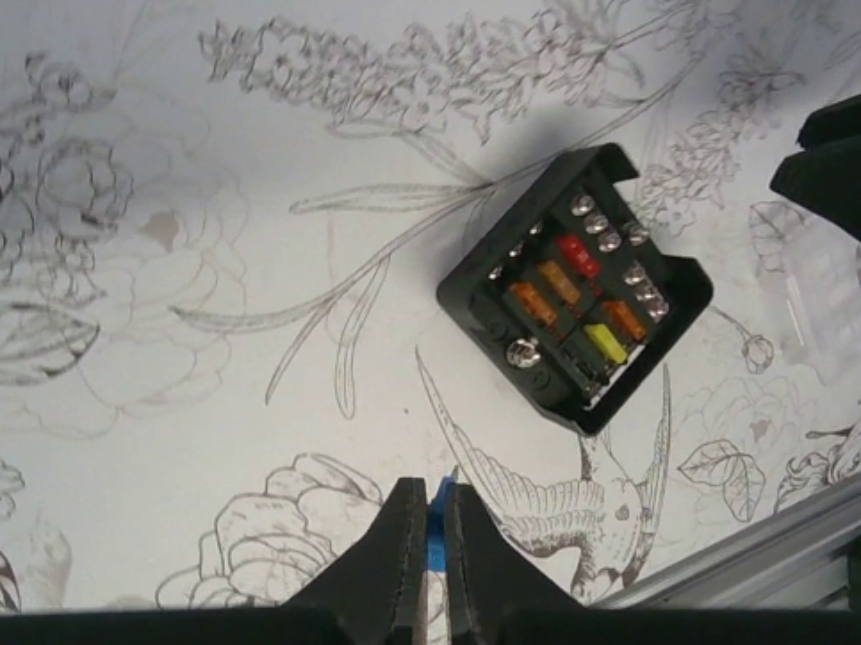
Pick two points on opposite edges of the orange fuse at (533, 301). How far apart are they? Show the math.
True size ~ 2.0 cm
Edges: (518, 284), (551, 323)
Apparent size = sqrt((551 - 518)**2 + (323 - 284)**2) = 51 px
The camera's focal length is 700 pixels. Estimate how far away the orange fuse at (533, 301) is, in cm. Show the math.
Depth = focal length * true size / apparent size = 700 * 2.0 / 51 = 27.5 cm
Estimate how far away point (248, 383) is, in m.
0.264
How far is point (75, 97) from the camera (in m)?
0.222
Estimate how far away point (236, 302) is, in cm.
25.6
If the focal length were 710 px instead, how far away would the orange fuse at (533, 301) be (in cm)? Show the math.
Depth = focal length * true size / apparent size = 710 * 2.0 / 51 = 27.8 cm
